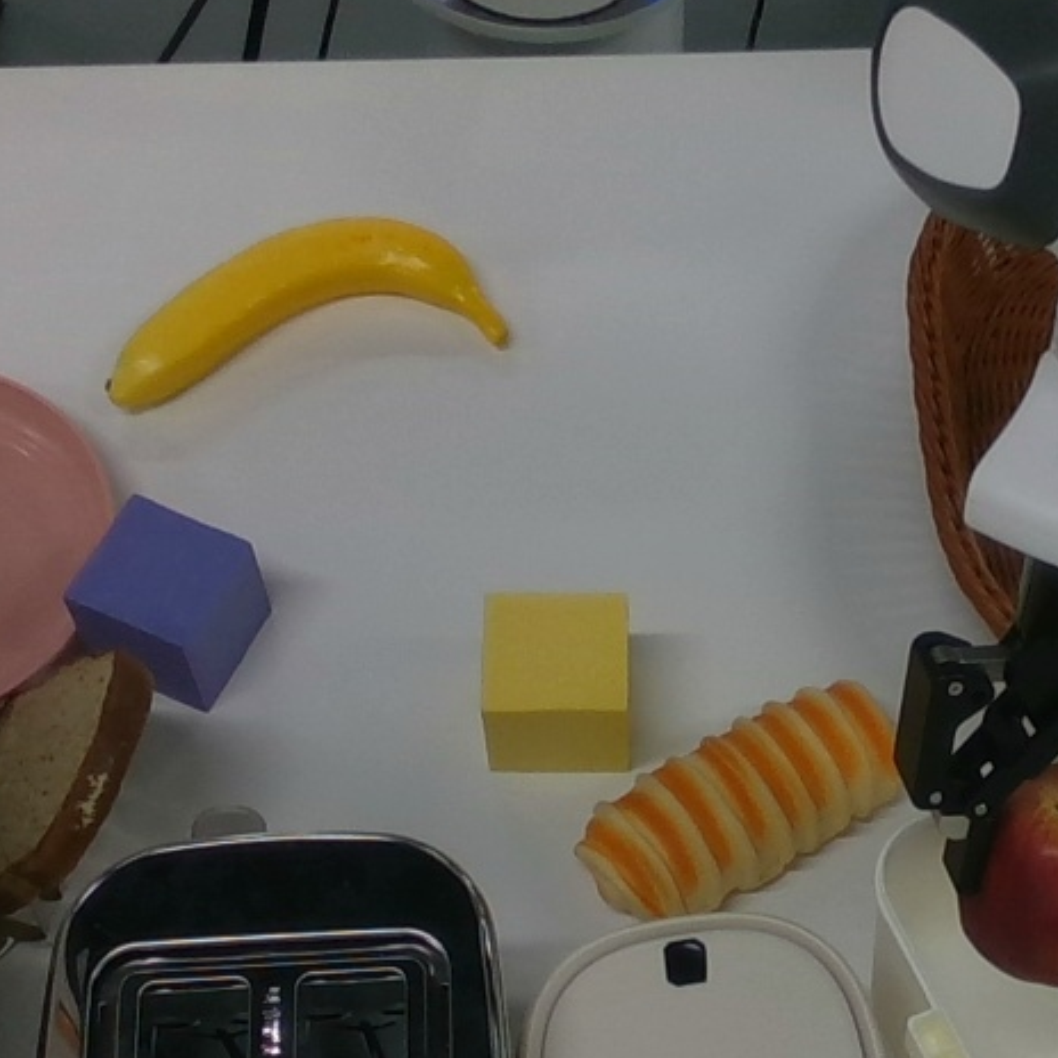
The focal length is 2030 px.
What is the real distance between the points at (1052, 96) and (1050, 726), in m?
0.21
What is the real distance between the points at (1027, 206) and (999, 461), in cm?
7.7
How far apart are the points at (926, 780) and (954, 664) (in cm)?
4.6
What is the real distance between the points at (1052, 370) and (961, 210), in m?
0.06
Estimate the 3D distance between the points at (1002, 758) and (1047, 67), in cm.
23.4
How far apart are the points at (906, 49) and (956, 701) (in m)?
0.21
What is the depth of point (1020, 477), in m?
0.59
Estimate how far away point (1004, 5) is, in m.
0.58
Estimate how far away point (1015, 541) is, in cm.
59.4
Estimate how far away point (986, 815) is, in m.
0.73
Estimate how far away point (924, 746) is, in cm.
69.6
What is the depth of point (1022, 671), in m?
0.68
